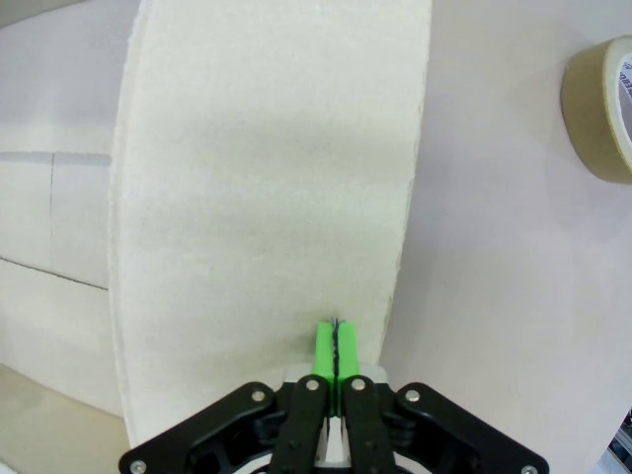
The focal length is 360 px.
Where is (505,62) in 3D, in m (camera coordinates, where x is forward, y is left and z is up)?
(0.193, -0.128, 0.125)

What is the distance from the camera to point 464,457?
0.240ft

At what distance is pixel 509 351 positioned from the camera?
0.23m

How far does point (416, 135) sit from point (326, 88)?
0.120 feet

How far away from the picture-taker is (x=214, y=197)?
0.376ft

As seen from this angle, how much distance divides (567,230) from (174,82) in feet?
0.86

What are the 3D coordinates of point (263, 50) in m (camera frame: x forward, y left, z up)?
(0.105, 0.018, 0.065)

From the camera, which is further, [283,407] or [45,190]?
[45,190]

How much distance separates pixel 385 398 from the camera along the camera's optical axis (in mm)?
95

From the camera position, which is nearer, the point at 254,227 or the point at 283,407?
the point at 283,407

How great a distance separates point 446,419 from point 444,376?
0.18 metres

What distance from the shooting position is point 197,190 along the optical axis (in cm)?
11.3

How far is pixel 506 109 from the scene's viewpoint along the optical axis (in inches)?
7.89

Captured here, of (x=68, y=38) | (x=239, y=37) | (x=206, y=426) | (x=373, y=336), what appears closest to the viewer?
(x=206, y=426)

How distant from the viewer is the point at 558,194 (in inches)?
8.29

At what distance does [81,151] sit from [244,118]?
176mm

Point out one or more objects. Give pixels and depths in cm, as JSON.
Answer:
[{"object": "tape roll", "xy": [601, 110], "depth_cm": 15.6}]

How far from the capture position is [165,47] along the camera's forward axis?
10.2 cm
